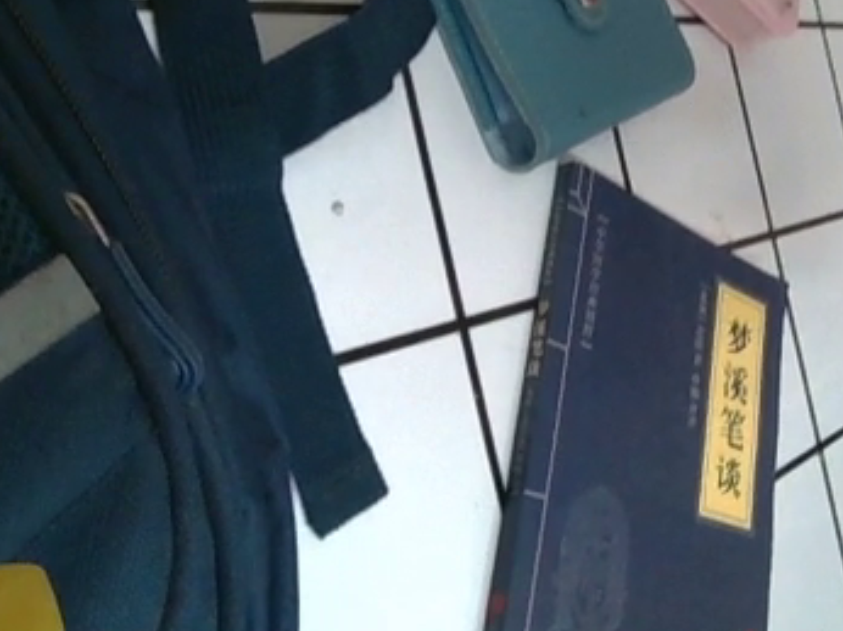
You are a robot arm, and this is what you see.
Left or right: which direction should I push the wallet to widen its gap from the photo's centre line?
Right.

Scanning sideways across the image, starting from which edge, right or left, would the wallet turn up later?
Left.

